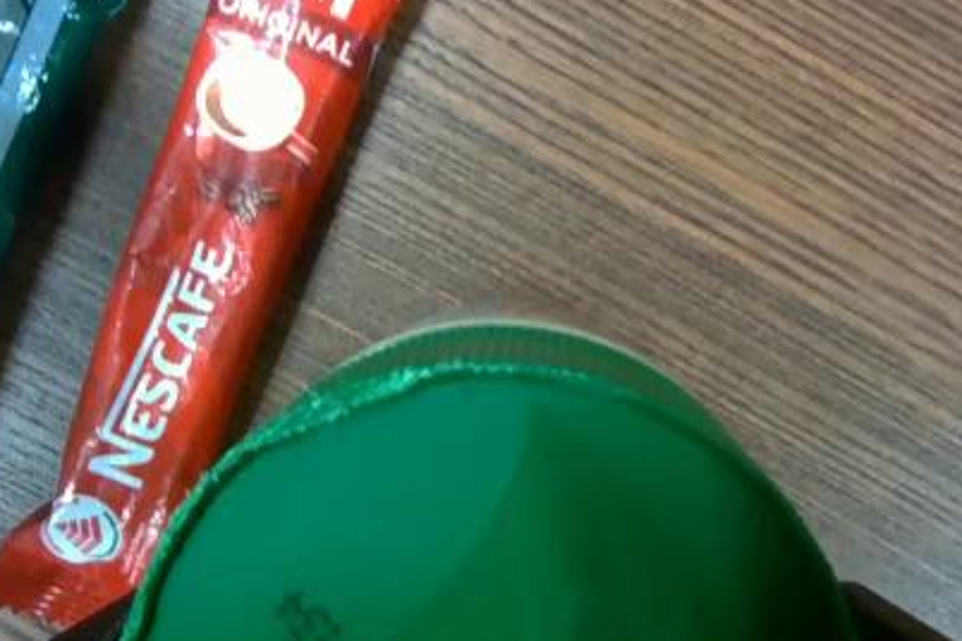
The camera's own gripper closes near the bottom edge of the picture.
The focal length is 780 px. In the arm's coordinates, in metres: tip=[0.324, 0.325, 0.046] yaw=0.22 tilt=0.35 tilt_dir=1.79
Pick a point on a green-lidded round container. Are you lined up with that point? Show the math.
Green-lidded round container: pixel (494, 575)
Going straight down, the gripper lands at: (502, 620)
Error right in the image ≈ 0.000 m
Error up in the image ≈ 0.016 m
Image right, in the arm's axes = (cos(yaw), sin(yaw)) = (cos(0.22), sin(0.22)) = (0.976, 0.218)
Image up, in the arm's axes = (-sin(yaw), cos(yaw)) = (-0.218, 0.976)
Move = error right × image right + error up × image up = 0.000 × (0.976, 0.218) + 0.016 × (-0.218, 0.976) = (-0.003, 0.016) m
Target = tip + move = (0.324, 0.325) + (-0.003, 0.016) = (0.321, 0.341) m
Length of the move = √((-0.003)² + 0.016²) = 0.016 m
Lined up (within 0.02 m)? 0.016 < 0.02, so yes
